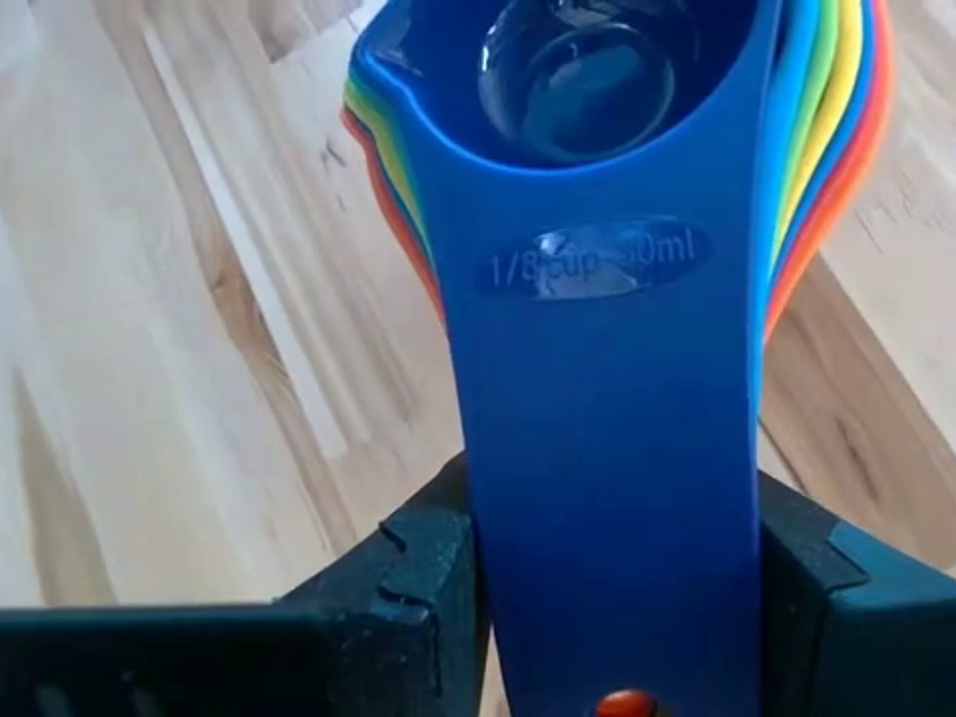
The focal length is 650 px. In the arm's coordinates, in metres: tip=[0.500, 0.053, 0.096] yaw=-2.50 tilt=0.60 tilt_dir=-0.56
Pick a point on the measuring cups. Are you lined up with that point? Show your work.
Measuring cups: at (608, 239)
Spot straight below the gripper: (591, 470)
Error right in the picture ≈ 0.009 m
Error up in the picture ≈ 0.024 m
Picture right, in the arm's axes = (cos(yaw), sin(yaw)) = (cos(-2.50), sin(-2.50)) = (-0.801, -0.598)
Picture up, in the arm's axes = (-sin(yaw), cos(yaw)) = (0.598, -0.801)
Move = error right × picture right + error up × picture up = 0.009 × (-0.801, -0.598) + 0.024 × (0.598, -0.801) = (0.007, -0.025) m
Target = tip + move = (0.500, 0.053) + (0.007, -0.025) = (0.507, 0.028) m
Distance to move = √(0.007² + (-0.025)²) = 0.026 m
Lined up (within 0.02 m)? 0.026 ≥ 0.02, so no
